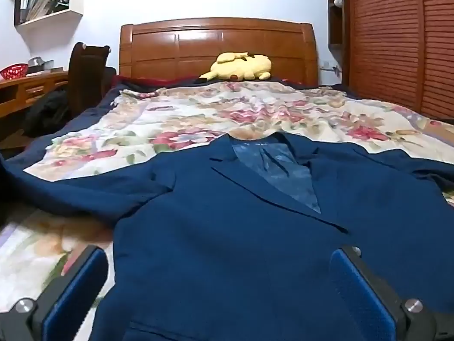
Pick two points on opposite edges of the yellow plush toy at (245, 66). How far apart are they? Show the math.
Real size ≈ 40.1 cm
Edges: (210, 66), (272, 67)
Size in pixels = √((272 - 210)² + (67 - 66)²) = 62 px
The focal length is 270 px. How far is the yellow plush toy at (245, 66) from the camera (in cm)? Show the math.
Depth = focal length · real size / size in pixels = 270 · 40.1 / 62 = 174.6 cm
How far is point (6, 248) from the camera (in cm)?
24.5
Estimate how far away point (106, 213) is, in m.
0.278
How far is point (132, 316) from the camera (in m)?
0.154
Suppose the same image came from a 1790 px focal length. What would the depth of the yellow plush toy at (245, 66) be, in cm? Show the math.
Depth = focal length · real size / size in pixels = 1790 · 40.1 / 62 = 1157.7 cm
